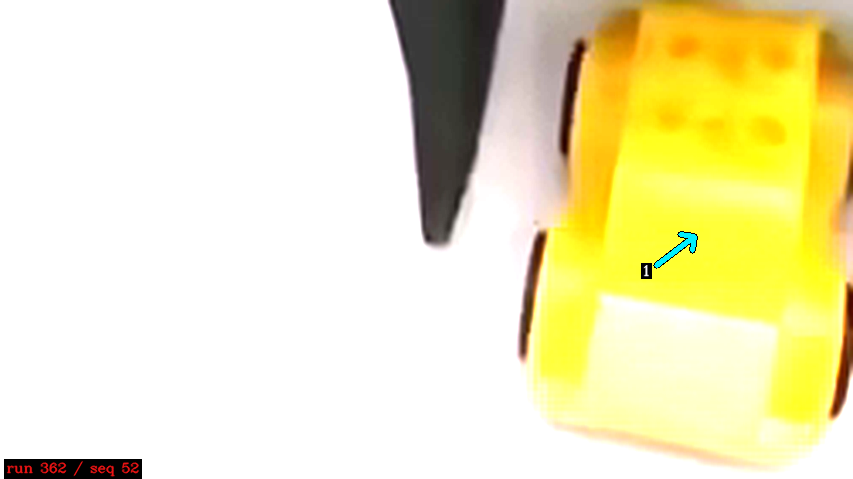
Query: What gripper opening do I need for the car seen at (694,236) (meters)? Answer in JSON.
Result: {"estimate_m": 0.051}
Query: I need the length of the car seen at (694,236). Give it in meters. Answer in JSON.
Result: {"estimate_m": 0.086}
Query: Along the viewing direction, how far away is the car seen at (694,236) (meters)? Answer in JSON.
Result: {"estimate_m": 0.239}
